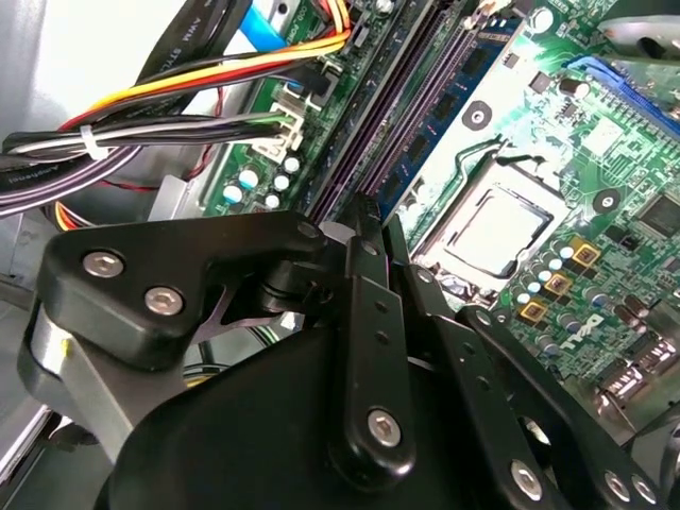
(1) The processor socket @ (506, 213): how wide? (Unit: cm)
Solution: ~5.5 cm
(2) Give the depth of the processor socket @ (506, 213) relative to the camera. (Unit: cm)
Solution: ~18.4 cm
